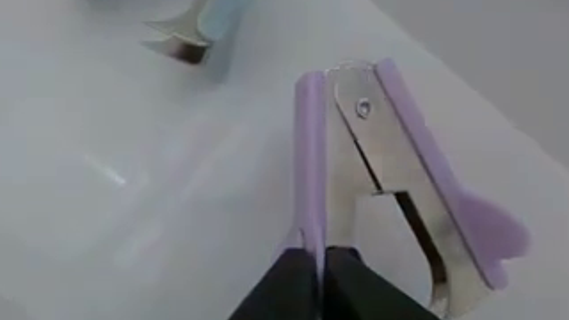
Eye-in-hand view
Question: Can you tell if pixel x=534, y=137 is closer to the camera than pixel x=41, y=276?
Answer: nope

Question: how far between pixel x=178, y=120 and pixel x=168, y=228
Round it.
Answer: 3 centimeters

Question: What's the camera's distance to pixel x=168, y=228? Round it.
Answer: 14 centimeters

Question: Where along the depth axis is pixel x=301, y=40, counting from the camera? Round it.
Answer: 15 centimeters

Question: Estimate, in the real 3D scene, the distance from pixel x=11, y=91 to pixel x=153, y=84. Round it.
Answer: 3 centimeters

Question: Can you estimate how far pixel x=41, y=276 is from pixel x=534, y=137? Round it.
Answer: 13 centimeters

